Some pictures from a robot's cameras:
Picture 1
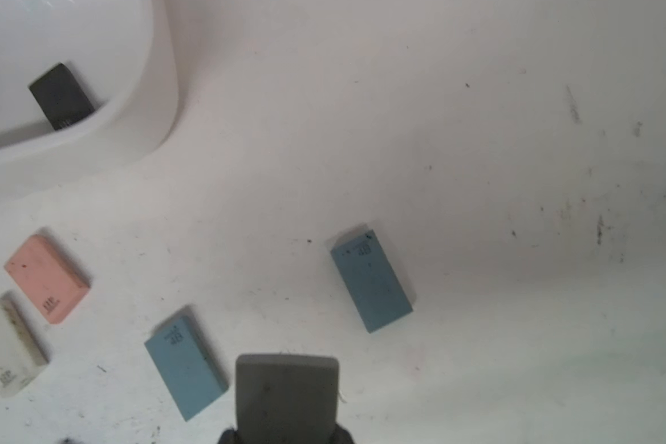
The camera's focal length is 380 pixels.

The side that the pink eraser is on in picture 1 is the left.
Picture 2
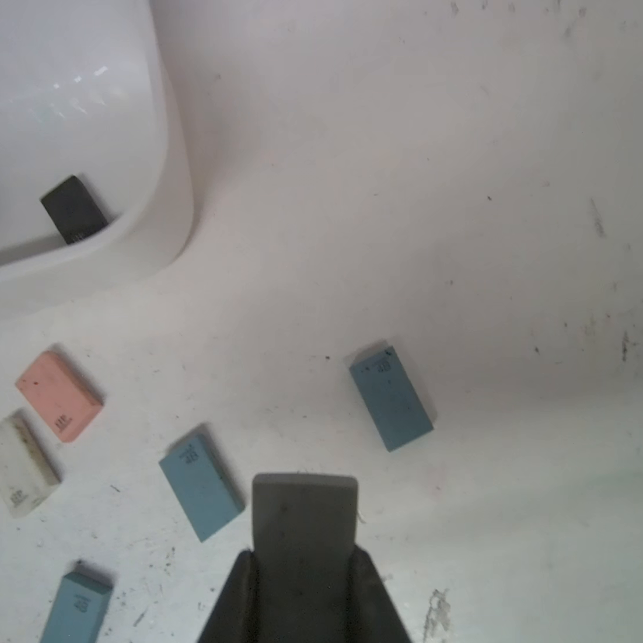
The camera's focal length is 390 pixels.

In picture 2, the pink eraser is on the left.
